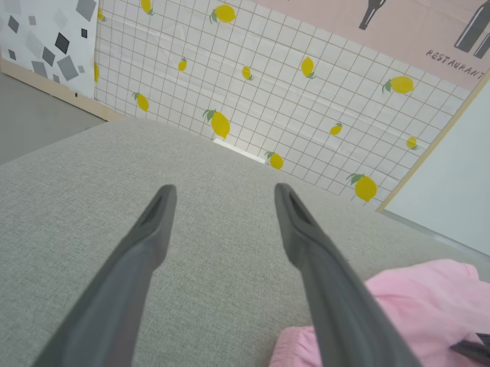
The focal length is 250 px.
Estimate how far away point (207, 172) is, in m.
0.369
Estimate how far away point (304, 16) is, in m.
0.734
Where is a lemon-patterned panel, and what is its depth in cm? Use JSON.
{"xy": [276, 86], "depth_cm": 84.4}
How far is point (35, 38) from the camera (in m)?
1.032
